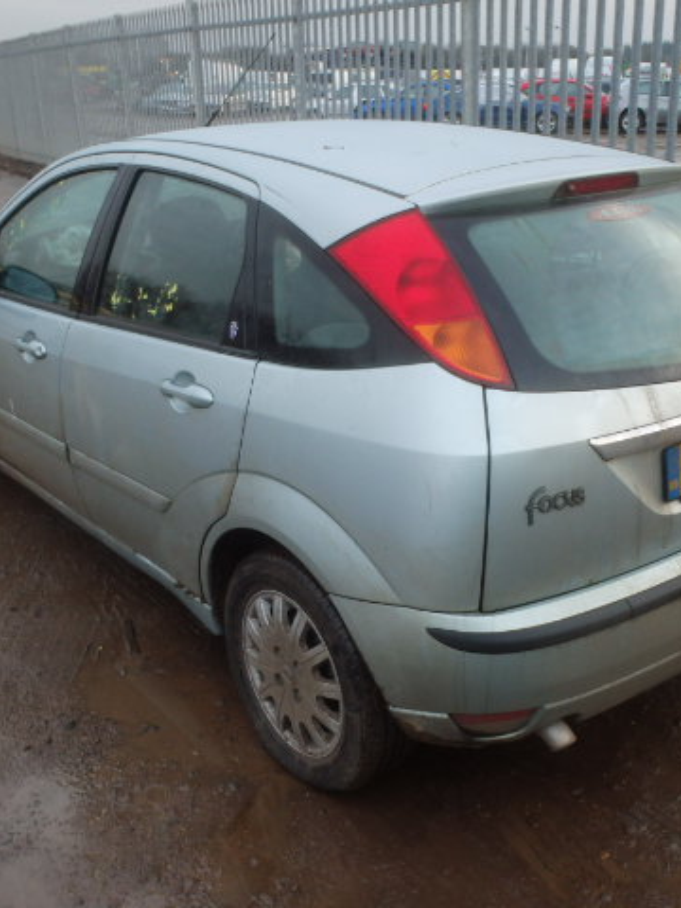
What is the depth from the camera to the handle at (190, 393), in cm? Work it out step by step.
Edge pixels: (167, 379), (211, 407)
Actual size parallel to the image plane ≈ 12.5 cm
Apparent size = √((211 - 167)² + (407 - 379)²) = 52 px
Focal length ≈ 980 px
Depth = focal length · actual size / apparent size = 980 · 12.5 / 52 = 235.6 cm
